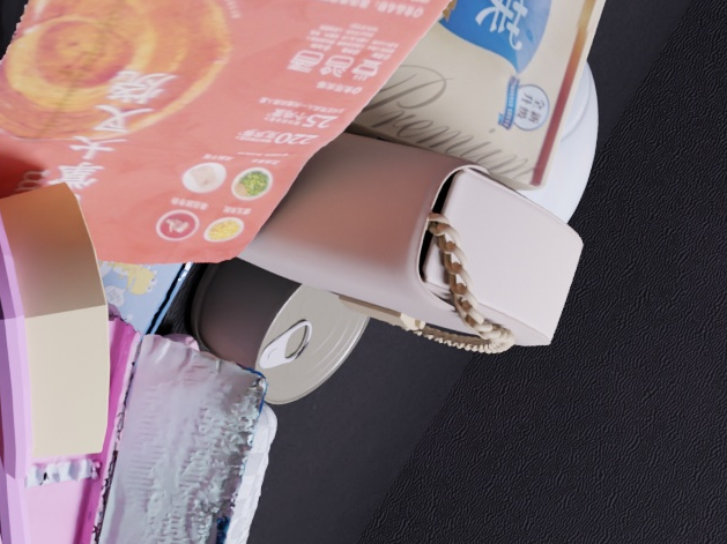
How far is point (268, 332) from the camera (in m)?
0.76
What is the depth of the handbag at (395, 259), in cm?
61.1
